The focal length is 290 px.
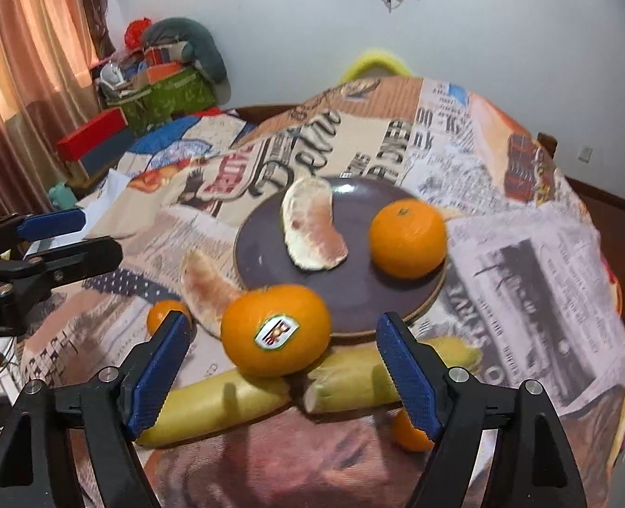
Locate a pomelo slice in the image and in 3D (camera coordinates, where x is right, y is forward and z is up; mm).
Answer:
(311,233), at (-1, 263, 19)

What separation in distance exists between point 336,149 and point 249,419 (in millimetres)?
387

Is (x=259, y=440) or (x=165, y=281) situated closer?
(x=259, y=440)

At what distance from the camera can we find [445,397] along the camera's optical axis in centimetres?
7.0

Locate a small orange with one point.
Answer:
(164, 314)

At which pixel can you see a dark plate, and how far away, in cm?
(351, 303), 22.9 cm

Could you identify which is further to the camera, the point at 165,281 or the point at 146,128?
the point at 146,128

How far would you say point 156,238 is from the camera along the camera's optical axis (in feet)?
0.931

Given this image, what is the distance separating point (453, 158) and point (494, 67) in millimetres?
1118

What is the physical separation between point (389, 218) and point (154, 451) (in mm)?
245

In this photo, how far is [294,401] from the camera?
0.560 ft

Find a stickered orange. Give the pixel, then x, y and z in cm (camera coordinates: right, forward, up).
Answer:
(276,331), at (-1.6, 13.2, -3.6)

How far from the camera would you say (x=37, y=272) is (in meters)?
0.081

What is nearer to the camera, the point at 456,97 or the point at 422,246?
the point at 422,246

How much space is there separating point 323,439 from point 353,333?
7.5cm

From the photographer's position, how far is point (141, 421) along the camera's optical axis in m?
0.059

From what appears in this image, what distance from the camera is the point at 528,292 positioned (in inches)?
8.37

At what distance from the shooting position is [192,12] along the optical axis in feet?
3.736

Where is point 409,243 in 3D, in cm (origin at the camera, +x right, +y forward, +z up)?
(7.2, 20.7, 0.8)

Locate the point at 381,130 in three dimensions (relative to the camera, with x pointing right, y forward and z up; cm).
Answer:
(12.0, 44.8, 20.5)

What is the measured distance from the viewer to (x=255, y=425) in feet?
0.531
